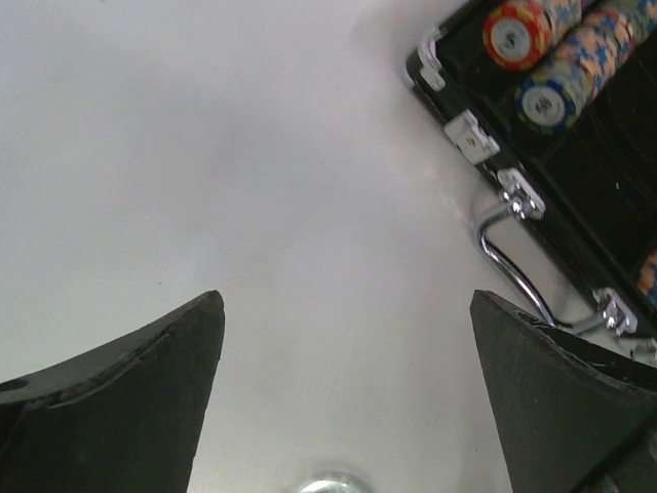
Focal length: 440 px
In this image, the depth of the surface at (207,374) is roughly 13.3 cm.
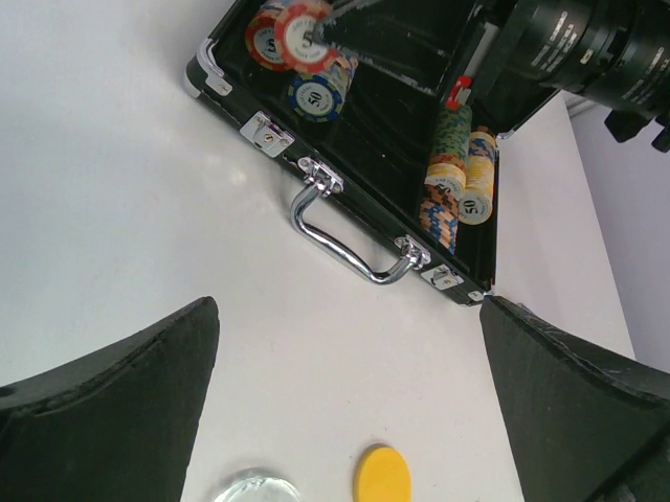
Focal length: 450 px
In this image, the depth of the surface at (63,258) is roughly 21.4 cm.
